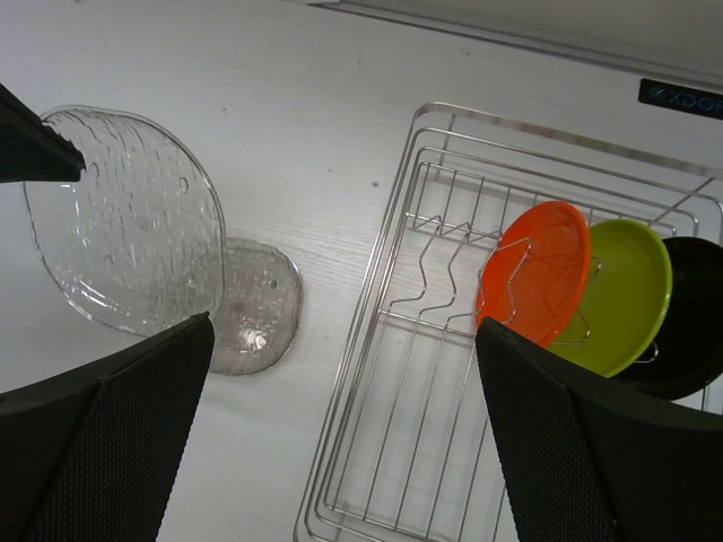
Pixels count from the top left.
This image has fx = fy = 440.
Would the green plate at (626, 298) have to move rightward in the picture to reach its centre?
no
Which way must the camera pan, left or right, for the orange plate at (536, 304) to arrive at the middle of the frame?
right
